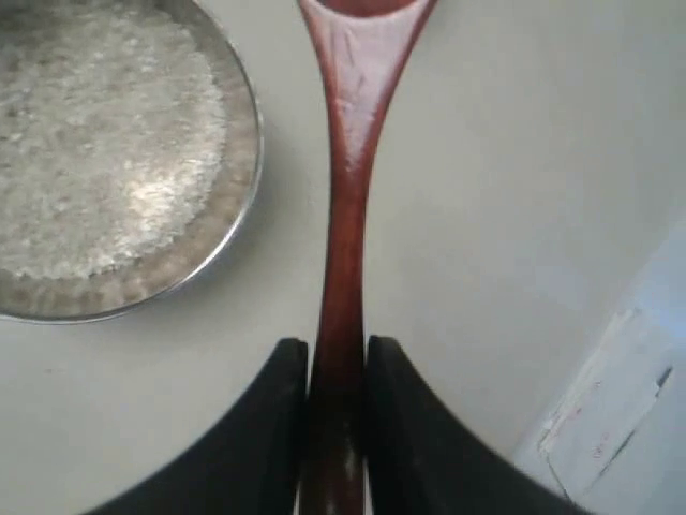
how far is the bowl located at (248, 182) from point (669, 129) in real life
In cm, please. Not visible? Then just say "absent". -> 45.8
the depth at the reddish-brown wooden spoon located at (345, 215), in cm? Not visible? Then just say "absent". -> 10.2
